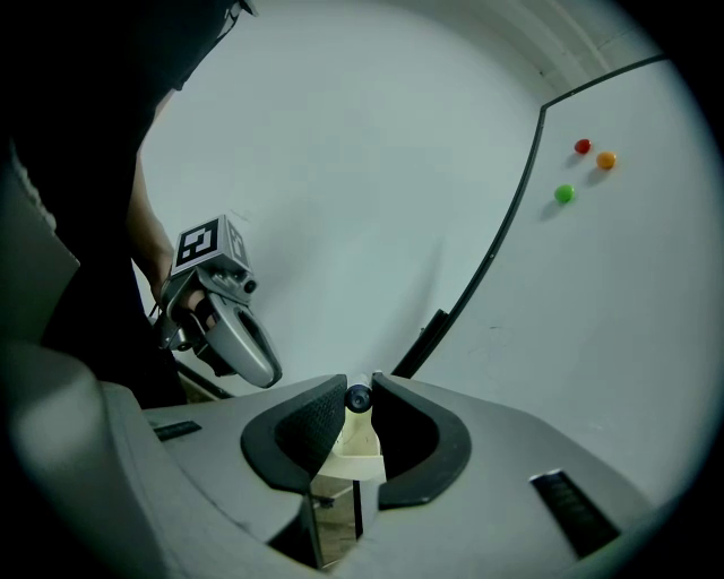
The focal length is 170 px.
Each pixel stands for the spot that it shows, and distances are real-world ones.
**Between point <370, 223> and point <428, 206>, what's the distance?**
Approx. 24.7 centimetres

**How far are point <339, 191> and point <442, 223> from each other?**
Approx. 43.0 centimetres

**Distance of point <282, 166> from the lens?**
Approx. 53.6 centimetres

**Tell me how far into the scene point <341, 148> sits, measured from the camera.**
Approx. 54.0 centimetres

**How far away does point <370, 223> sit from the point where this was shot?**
Approx. 62.3 centimetres

